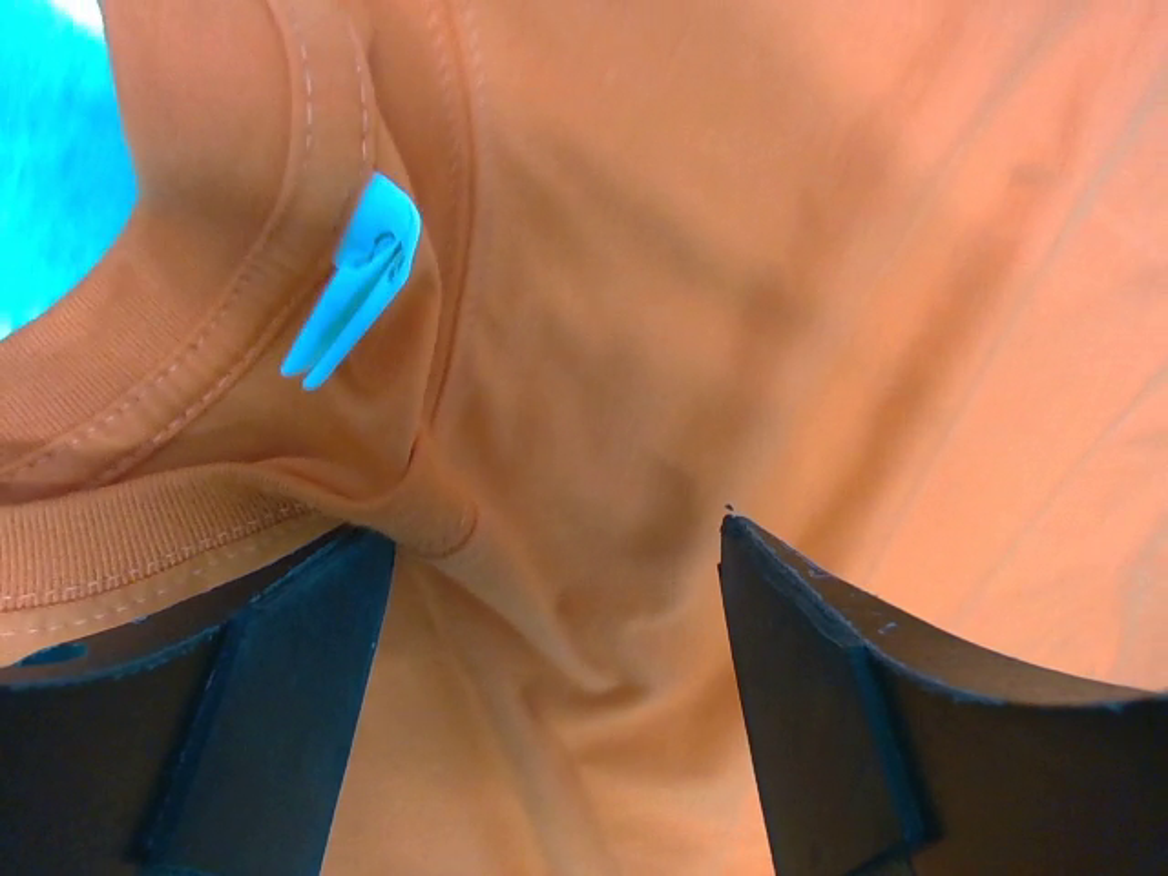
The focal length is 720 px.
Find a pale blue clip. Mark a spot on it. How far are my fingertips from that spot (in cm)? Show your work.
Where the fingertips would meet: pixel (552, 527), depth ≈ 14.9 cm
Pale blue clip: pixel (356, 278), depth ≈ 11.9 cm
Ahead = object depth - fingertip depth = 11.9 - 14.9 = -3.0 cm
Right of the fingertips ≈ -3.1 cm
Down from the fingertips ≈ -4.5 cm
Total distance = √(ahead² + right² + down²) = √((-3.0)² + (-3.1)² + (-4.5)²) = 6.2 cm
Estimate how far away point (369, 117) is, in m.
0.113
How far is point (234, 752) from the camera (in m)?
0.084
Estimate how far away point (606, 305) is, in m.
0.145
